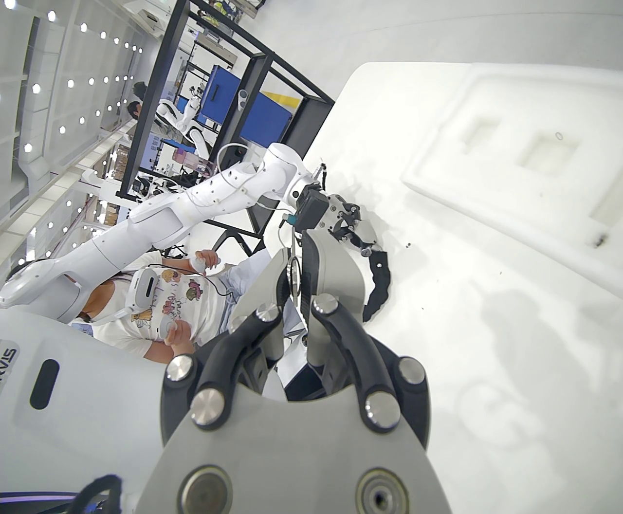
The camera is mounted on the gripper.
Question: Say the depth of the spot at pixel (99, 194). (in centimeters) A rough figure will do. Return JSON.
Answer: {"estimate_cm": 435}

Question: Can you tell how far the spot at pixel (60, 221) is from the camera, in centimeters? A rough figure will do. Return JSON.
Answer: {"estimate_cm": 434}

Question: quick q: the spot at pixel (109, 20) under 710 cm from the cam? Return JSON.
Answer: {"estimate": true}

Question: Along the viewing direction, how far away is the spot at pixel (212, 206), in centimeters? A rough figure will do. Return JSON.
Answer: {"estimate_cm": 49}

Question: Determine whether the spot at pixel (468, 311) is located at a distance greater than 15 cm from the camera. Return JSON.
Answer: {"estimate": true}

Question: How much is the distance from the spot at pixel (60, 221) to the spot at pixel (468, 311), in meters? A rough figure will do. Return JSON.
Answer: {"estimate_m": 6.53}

